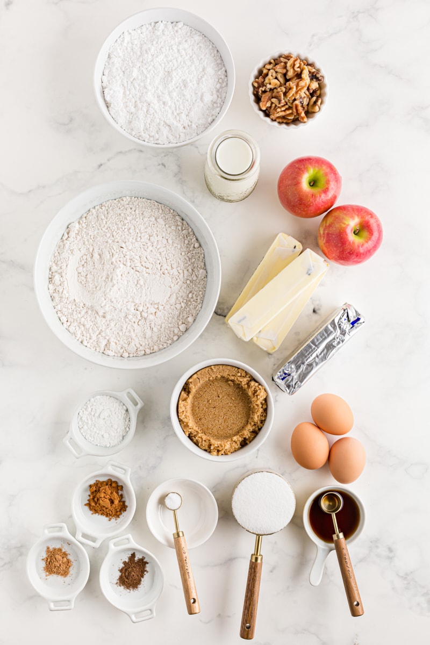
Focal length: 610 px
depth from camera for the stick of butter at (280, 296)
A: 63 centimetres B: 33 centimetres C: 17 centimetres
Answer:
A
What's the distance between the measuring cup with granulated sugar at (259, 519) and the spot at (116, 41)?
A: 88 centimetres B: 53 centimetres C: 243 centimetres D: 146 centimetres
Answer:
B
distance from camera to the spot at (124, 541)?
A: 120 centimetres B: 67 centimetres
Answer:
B
